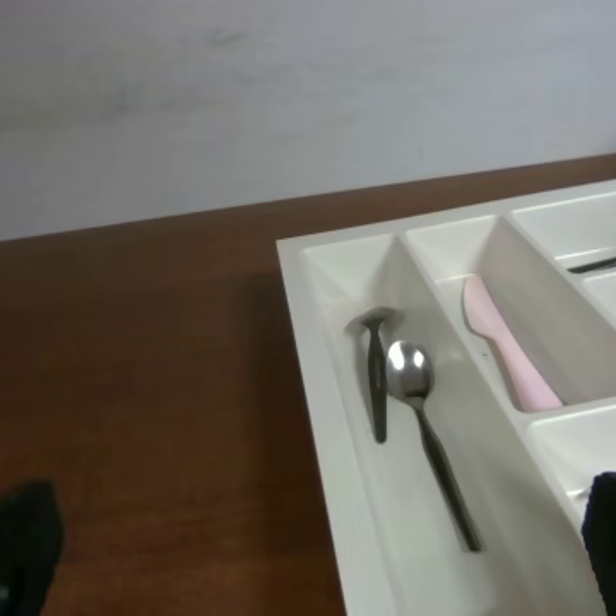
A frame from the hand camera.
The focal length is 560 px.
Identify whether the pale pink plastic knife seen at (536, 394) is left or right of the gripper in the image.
Right.
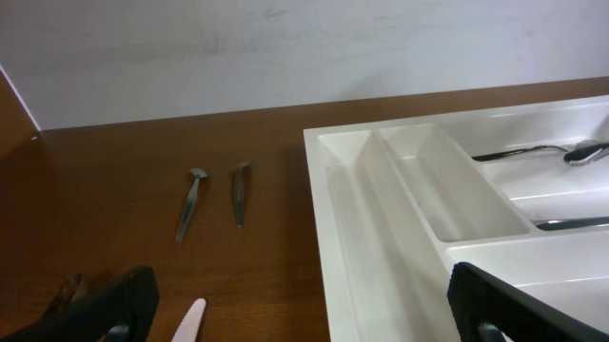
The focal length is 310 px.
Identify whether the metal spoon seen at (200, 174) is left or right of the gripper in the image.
Left.
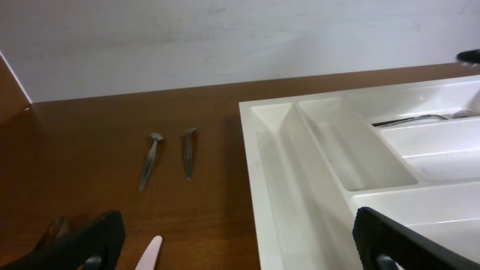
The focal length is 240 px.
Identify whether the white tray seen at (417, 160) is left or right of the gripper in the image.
Right.
